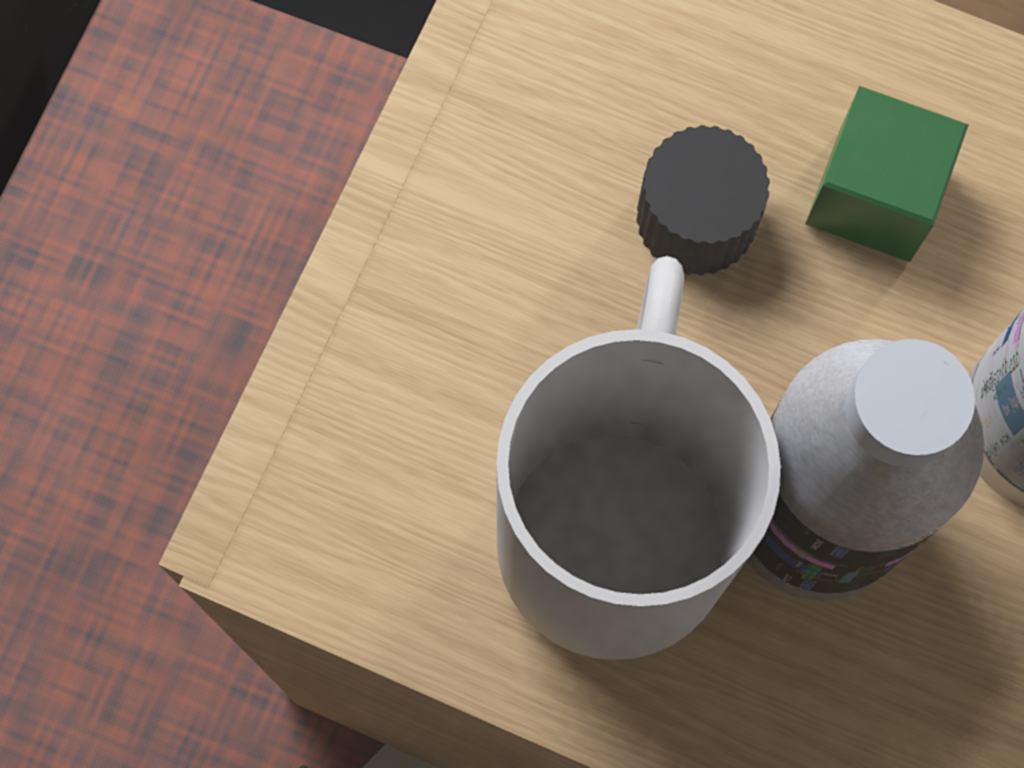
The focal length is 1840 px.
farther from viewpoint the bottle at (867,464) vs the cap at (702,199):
cap
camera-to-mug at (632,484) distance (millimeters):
595
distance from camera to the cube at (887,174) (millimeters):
589
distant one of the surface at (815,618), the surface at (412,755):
surface at (412,755)
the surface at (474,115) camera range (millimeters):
634
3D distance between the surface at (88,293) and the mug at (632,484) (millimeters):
490
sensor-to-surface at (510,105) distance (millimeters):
635
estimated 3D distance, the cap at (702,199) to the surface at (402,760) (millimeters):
435
